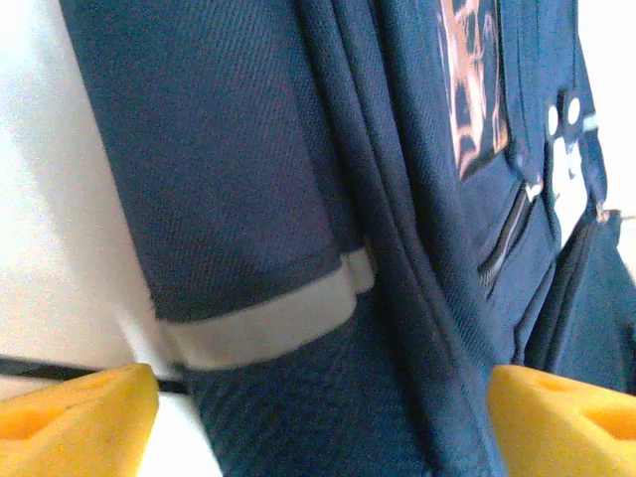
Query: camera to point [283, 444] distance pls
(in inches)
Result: 3.0 inches
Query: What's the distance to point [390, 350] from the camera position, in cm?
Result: 9.5 centimeters
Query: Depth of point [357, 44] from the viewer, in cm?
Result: 8.8 centimeters
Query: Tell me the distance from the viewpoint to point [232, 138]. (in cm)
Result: 7.3 centimeters
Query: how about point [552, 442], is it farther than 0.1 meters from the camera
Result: No
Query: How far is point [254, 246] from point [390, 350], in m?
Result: 0.044 meters
